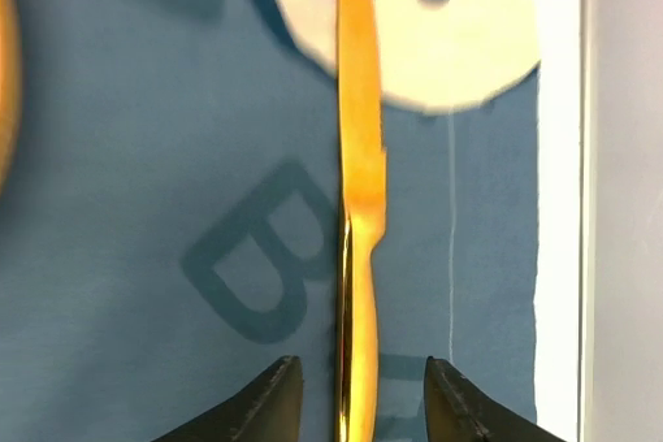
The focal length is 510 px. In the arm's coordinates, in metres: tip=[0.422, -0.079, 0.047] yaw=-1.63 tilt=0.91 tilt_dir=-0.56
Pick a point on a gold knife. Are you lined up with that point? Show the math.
Gold knife: pixel (356, 246)
Spot straight below the gripper: (302, 345)
Error right in the image ≈ 0.020 m
Error up in the image ≈ 0.034 m
Image right, in the arm's axes = (cos(yaw), sin(yaw)) = (cos(-1.63), sin(-1.63)) = (-0.059, -0.998)
Image up, in the arm's axes = (-sin(yaw), cos(yaw)) = (0.998, -0.059)
Move = error right × image right + error up × image up = 0.020 × (-0.059, -0.998) + 0.034 × (0.998, -0.059) = (0.033, -0.022) m
Goal = tip + move = (0.422, -0.079) + (0.033, -0.022) = (0.455, -0.101) m
Distance to move = √(0.033² + (-0.022)²) = 0.040 m
Lined up (within 0.02 m)? 0.040 ≥ 0.02, so no
